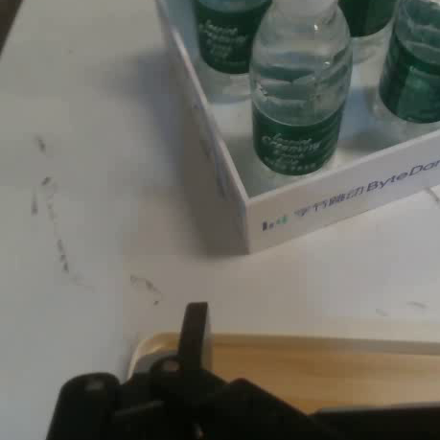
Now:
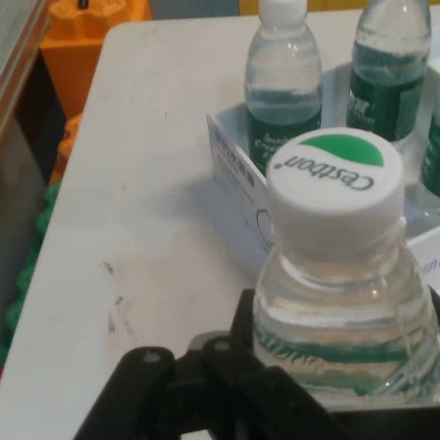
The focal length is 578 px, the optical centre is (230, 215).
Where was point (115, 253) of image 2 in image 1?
[50, 128]
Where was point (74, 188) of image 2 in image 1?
[17, 46]
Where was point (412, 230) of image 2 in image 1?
[361, 141]
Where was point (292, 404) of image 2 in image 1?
on the gripper
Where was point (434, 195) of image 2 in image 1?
[387, 108]
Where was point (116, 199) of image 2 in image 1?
[59, 66]
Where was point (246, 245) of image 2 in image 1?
[185, 137]
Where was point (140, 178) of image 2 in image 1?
[88, 43]
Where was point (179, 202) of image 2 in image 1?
[125, 78]
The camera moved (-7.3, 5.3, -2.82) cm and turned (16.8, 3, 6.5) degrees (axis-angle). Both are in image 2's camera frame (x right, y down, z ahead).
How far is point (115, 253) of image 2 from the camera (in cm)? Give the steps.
Same point in image 1: (50, 128)
Lens distortion: small
Without the rotation = (50, 128) rotated by (-16.8, -3, -6.5) degrees = (16, 322)
Disparity in x = 16 − 115 = -99 px
Pixels from centre = 16 − 230 = -214 px
Depth = (focal length × move right − pixels from centre × move ahead) ÷ disparity = (578 × (-7.3) − (-214) × (-2.82)) ÷ (-99) = (-4219.4 − 603.48) ÷ (-99) = -4822.88 ÷ (-99) = 48.7 cm
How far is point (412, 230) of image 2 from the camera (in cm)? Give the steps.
Same point in image 1: (361, 141)
Lens distortion: small
Without the rotation = (361, 141) rotated by (-16.8, -3, -6.5) degrees = (330, 299)
Disparity in x = 330 − 412 = -82 px
Pixels from centre = 330 − 230 = 100 px
Depth = (focal length × move right − pixels from centre × move ahead) ÷ disparity = (578 × (-7.3) − 100 × (-2.82)) ÷ (-82) = (-4219.4 − (-282)) ÷ (-82) = -3937.4 ÷ (-82) = 48.0 cm
